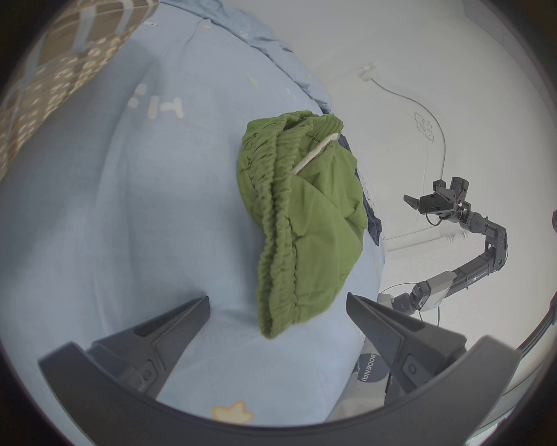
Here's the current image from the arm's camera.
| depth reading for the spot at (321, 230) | 13 cm. |
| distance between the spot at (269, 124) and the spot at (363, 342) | 43 cm. |
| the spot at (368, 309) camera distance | 7 cm. |
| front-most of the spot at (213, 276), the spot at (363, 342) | The spot at (213, 276). |
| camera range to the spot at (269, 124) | 11 cm. |
